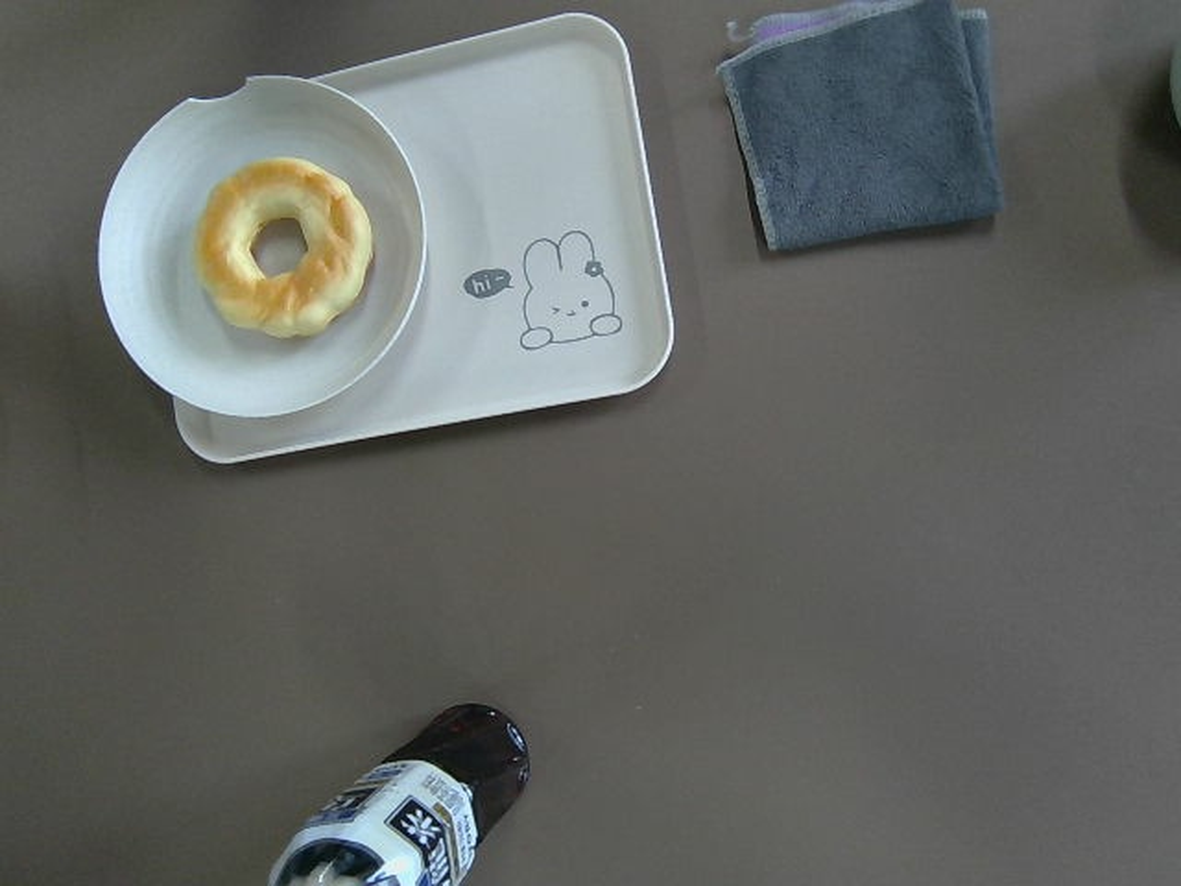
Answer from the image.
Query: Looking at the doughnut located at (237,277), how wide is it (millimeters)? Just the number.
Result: 102
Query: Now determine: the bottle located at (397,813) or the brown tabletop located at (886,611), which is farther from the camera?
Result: brown tabletop
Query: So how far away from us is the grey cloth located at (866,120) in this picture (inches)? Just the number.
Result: 18.0
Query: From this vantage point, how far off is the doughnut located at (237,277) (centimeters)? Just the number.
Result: 48.7
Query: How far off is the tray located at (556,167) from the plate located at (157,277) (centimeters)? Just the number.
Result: 25.1
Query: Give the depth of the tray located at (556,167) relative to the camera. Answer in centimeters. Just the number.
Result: 49.4
